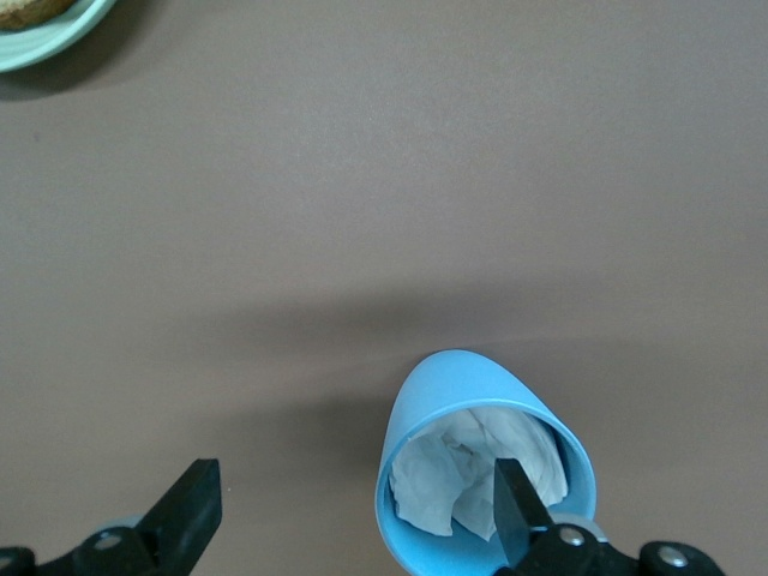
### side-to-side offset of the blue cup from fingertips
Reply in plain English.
My estimate is 4 cm right.

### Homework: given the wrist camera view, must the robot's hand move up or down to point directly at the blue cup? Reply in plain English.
It has to go up to point at the blue cup.

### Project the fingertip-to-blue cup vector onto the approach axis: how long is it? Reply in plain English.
3 cm forward.

